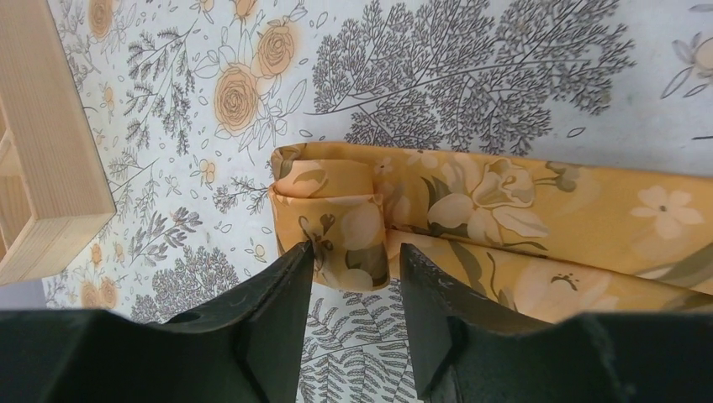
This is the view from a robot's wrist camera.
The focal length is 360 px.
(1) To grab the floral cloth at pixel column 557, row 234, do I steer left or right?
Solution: Right
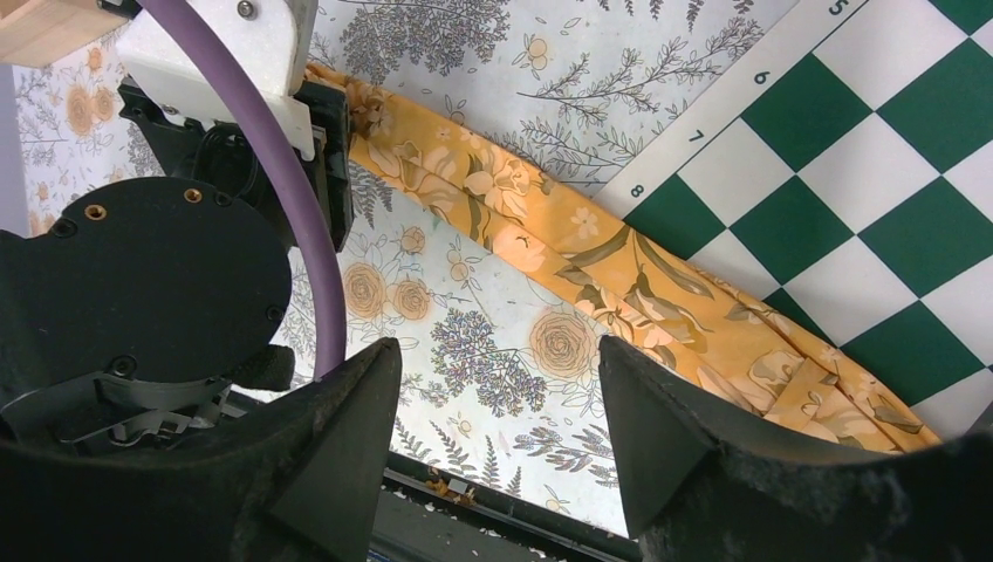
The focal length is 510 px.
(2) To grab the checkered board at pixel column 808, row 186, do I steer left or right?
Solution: Right
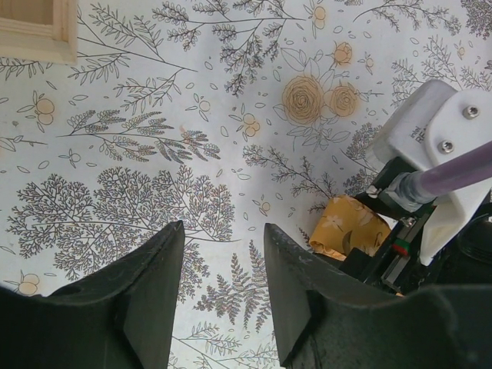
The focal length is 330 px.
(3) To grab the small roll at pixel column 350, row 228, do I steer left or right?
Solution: Right
